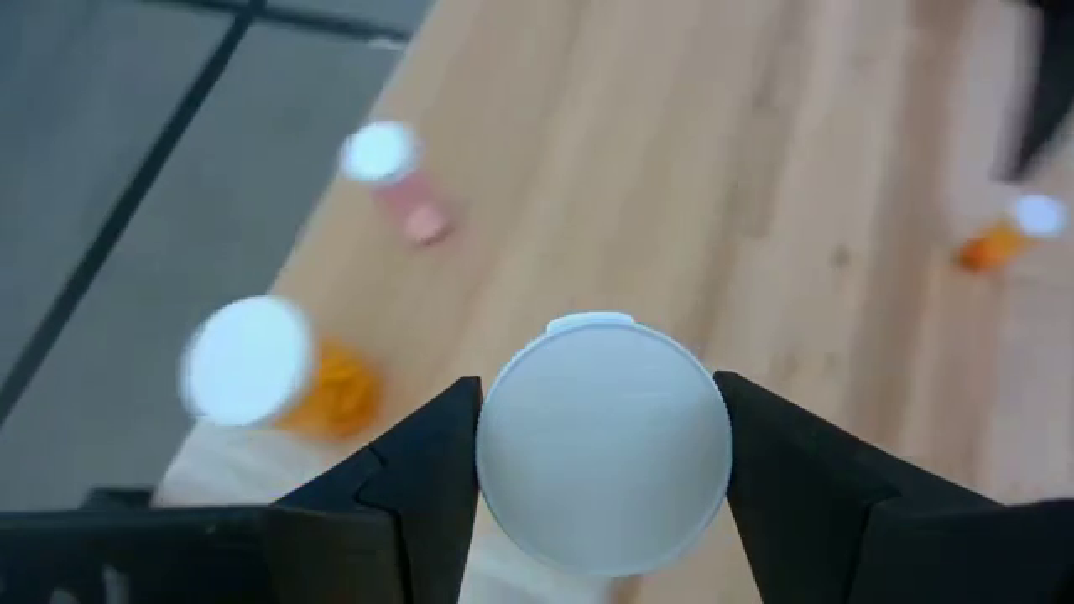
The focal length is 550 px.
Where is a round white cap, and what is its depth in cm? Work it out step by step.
Position in the image: (601, 425)
Opposite edges: (489, 391), (718, 506)
Size in the image = √((718 - 489)² + (506 - 391)²) = 256 px
True size ≈ 4.5 cm
Distance = focal length × true size / size in the image = 550 × 4.5 / 256 = 9.7 cm
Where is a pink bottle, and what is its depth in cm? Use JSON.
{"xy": [381, 148], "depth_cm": 21.2}
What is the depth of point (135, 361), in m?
1.327
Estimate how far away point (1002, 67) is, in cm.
41.9
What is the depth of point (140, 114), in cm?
161.5
